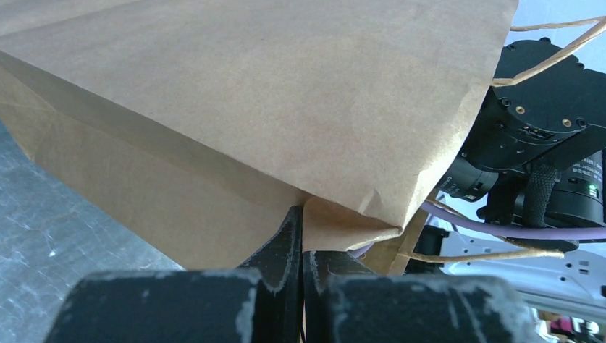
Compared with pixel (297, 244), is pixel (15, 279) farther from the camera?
Yes.
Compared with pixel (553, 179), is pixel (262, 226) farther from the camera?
No.
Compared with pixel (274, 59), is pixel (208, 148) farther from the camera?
No.
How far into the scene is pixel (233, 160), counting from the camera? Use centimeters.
Looking through the camera, pixel (233, 160) is about 13.1 cm away.
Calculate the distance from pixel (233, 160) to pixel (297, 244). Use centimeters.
From pixel (233, 160) to pixel (297, 244) it is 5.0 cm.
